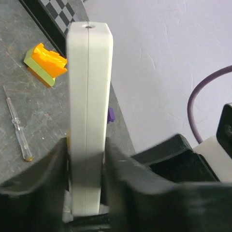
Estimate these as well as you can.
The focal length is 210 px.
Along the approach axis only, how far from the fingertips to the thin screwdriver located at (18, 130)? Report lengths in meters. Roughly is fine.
0.12 meters
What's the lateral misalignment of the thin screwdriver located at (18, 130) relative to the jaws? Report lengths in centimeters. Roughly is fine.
left 11 centimeters
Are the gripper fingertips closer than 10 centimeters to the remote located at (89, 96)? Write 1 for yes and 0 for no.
1
